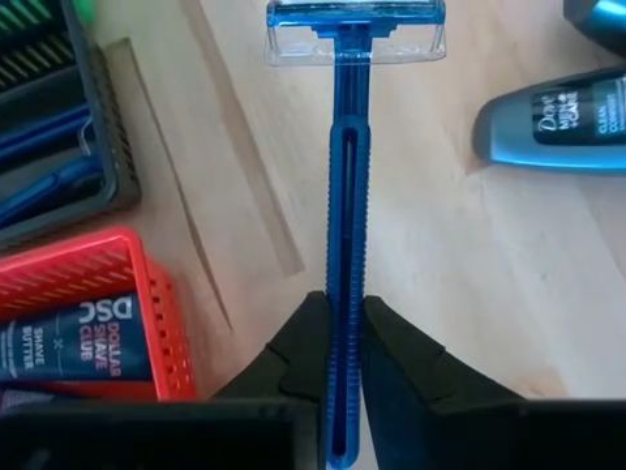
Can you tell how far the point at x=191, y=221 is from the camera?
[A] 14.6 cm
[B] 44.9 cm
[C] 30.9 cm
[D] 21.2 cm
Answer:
D
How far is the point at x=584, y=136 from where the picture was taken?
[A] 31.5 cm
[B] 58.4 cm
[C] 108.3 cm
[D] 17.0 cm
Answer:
D
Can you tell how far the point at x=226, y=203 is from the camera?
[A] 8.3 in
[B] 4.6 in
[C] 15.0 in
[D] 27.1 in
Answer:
A
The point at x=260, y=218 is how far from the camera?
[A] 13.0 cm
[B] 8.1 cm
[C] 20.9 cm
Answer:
C
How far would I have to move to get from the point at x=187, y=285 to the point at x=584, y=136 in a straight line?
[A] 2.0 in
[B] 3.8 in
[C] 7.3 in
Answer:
C
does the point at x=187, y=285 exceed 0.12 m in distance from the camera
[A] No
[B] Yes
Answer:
B
